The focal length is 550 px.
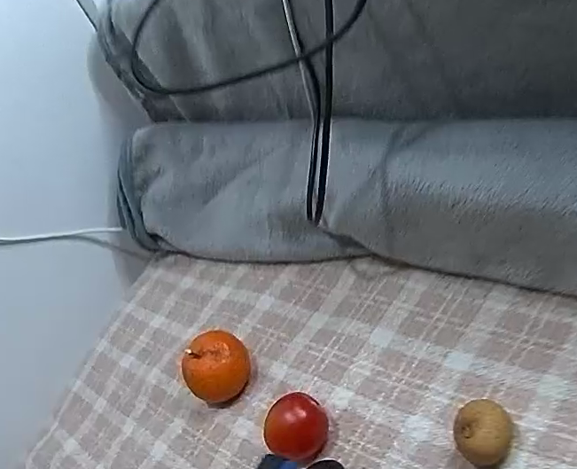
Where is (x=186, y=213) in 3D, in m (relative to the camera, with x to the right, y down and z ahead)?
(-0.081, -0.018, 0.427)

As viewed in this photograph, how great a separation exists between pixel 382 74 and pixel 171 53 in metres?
0.18

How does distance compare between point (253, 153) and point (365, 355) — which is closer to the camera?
point (365, 355)

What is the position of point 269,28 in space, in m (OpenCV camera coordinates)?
(-0.017, -0.124, 0.317)

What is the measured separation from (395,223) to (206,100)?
0.681ft

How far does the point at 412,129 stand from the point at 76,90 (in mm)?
312

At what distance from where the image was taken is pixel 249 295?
368 mm

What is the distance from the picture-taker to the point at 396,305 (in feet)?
0.95

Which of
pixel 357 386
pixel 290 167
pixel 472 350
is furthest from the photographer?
pixel 290 167

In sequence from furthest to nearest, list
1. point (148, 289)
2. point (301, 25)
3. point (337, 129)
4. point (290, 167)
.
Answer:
1. point (148, 289)
2. point (290, 167)
3. point (337, 129)
4. point (301, 25)

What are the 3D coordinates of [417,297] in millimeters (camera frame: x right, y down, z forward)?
(69, 34, 286)

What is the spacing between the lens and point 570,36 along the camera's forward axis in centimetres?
19.9

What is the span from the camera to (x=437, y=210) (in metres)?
0.26

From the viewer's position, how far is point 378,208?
28.7 centimetres

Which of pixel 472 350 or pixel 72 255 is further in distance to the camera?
pixel 72 255

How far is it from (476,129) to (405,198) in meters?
0.05

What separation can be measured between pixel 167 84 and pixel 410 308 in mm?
275

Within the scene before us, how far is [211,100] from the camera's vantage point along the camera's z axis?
0.41 meters

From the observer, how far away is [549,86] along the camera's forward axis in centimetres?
22.5

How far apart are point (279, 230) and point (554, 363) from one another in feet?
0.65

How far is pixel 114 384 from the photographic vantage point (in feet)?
1.28

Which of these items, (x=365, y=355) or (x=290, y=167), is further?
(x=290, y=167)

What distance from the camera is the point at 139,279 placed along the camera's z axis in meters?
0.48
